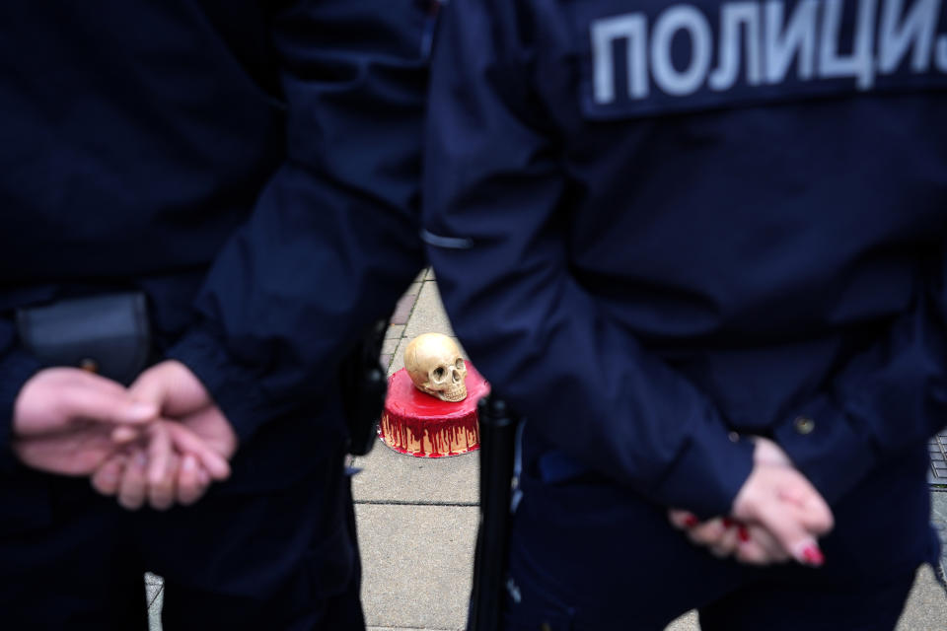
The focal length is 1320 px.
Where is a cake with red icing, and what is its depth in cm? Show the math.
Location: (431, 418)
Edge pixels: (379, 422), (475, 416)
Size in pixels = √((475 - 379)² + (422 - 416)²) = 96 px
Real size ≈ 23.3 cm
Distance from the camera = focal length · real size / size in pixels = 1320 · 23.3 / 96 = 320.4 cm
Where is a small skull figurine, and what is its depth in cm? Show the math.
Location: (436, 367)
Edge pixels: (415, 337), (462, 400)
Size in pixels = √((462 - 415)² + (400 - 337)²) = 79 px
Real size ≈ 18.5 cm
Distance from the camera = focal length · real size / size in pixels = 1320 · 18.5 / 79 = 309.1 cm
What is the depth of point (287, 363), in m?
1.848
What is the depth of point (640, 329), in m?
1.772
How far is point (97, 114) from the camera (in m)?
1.777
